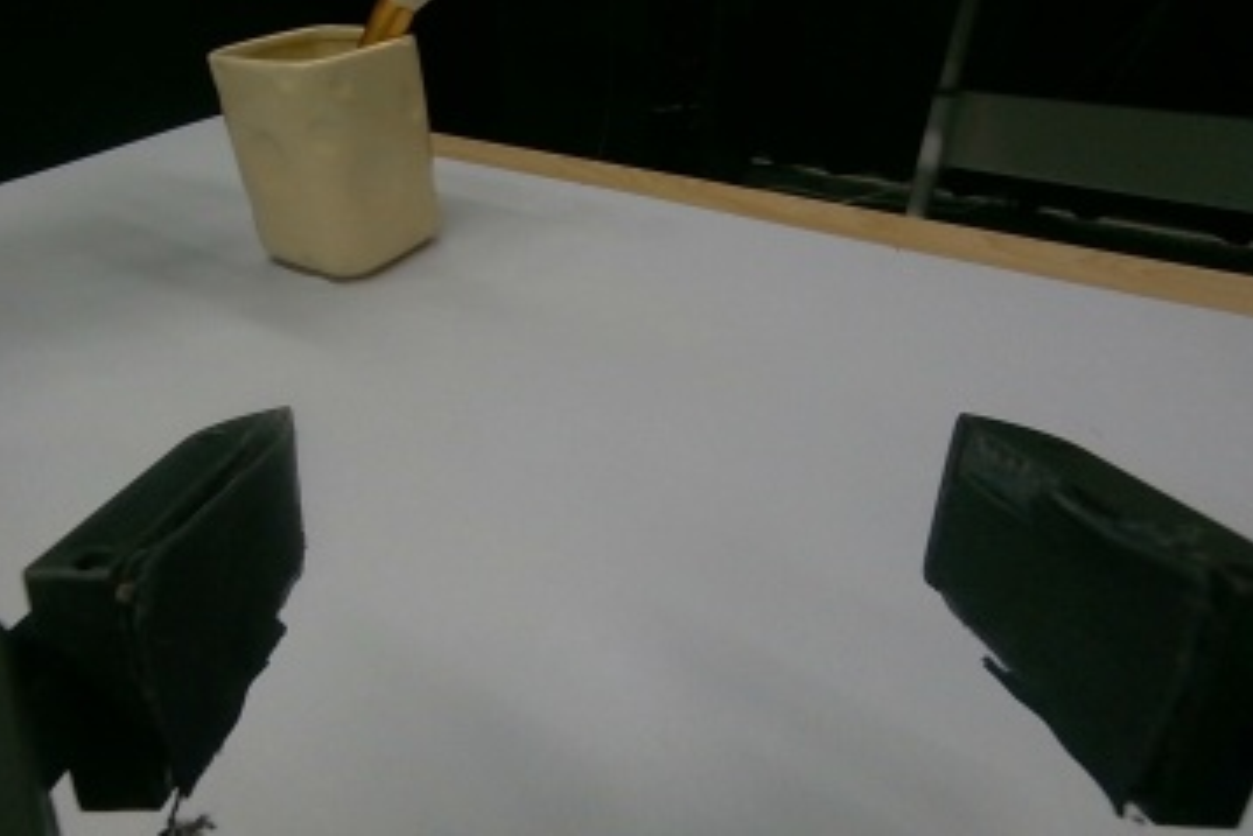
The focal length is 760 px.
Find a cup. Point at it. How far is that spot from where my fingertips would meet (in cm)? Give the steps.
Where the fingertips would meet: pixel (598, 459), depth ~ 11.2 cm
Cup: pixel (320, 96), depth ~ 35.0 cm
Forward = object depth - fingertip depth = 35.0 - 11.2 = 23.8 cm
Right of the fingertips ~ -11.0 cm
Down from the fingertips ~ -15.4 cm
Total distance = sqrt(forward**2 + right**2 + down**2) = sqrt(23.8**2 + (-11.0)**2 + (-15.4)**2) = 30.4 cm
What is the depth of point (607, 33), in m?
1.646
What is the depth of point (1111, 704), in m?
0.069
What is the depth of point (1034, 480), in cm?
7.7
